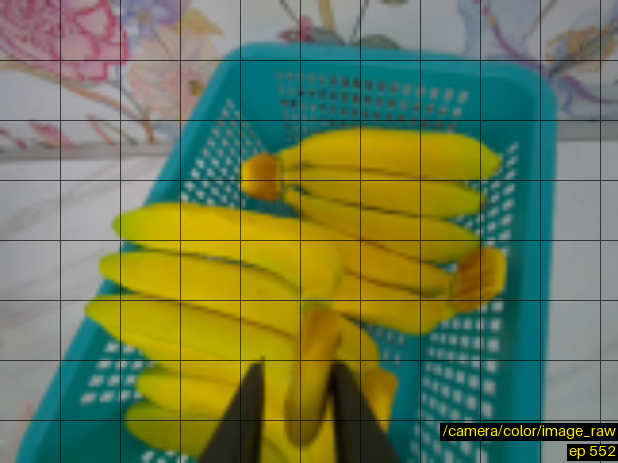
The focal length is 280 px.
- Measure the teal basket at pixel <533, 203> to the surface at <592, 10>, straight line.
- Straight line: 6.9 inches.
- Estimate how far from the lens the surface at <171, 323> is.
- It's 6.4 inches away.
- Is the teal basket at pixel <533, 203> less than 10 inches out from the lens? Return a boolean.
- true
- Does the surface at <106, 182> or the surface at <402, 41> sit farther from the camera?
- My answer is the surface at <106, 182>.
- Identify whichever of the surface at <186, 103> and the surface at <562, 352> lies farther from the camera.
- Probably the surface at <186, 103>.
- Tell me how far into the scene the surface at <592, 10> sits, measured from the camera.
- Its depth is about 8.7 inches.
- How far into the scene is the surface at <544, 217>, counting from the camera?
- Roughly 6.6 inches.
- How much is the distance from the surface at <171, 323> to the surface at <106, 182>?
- Around 12.0 inches.
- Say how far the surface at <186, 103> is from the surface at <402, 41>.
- Approximately 9.5 inches.
